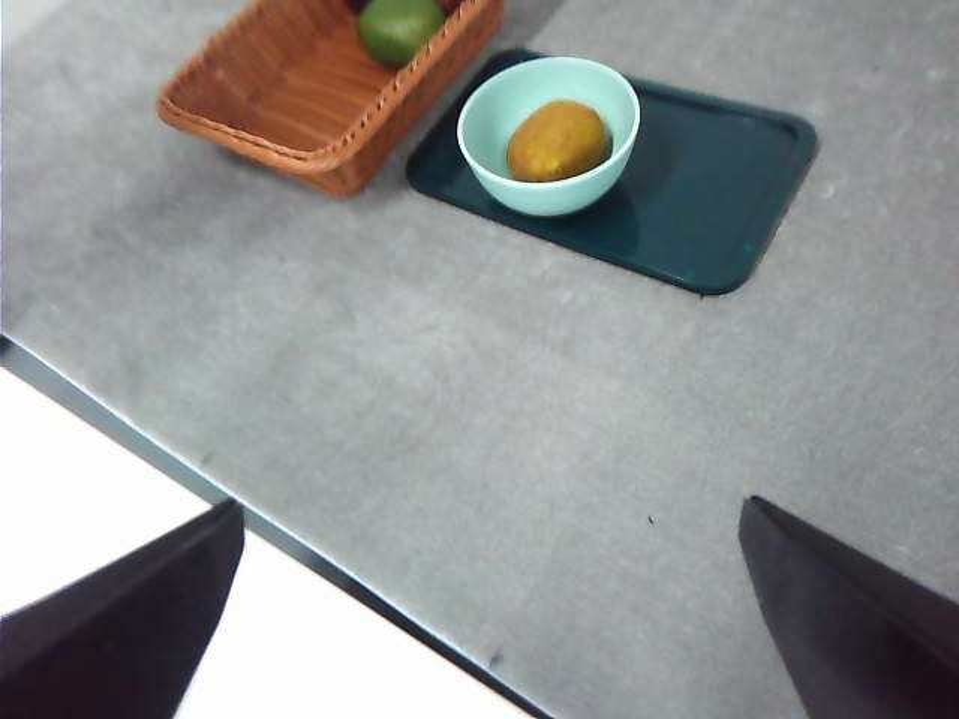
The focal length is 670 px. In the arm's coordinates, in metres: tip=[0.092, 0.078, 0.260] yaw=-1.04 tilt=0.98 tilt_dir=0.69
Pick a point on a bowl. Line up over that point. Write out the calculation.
Bowl: at (517, 90)
Spot straight below the gripper: (604, 701)
Error right in the image ≈ -0.022 m
Error up in the image ≈ 0.383 m
Image right, in the arm's axes = (cos(yaw), sin(yaw)) = (cos(-1.04), sin(-1.04)) = (0.506, -0.862)
Image up, in the arm's axes = (-sin(yaw), cos(yaw)) = (0.862, 0.506)
Move = error right · image right + error up · image up = -0.022 · (0.506, -0.862) + 0.383 · (0.862, 0.506) = (0.319, 0.213) m
New position = tip + move = (0.092, 0.078) + (0.319, 0.213) = (0.411, 0.291) m
Distance to move = √(0.319² + 0.213²) = 0.384 m
Lined up before moving (within 0.02 m)? 0.384 ≥ 0.02, so no
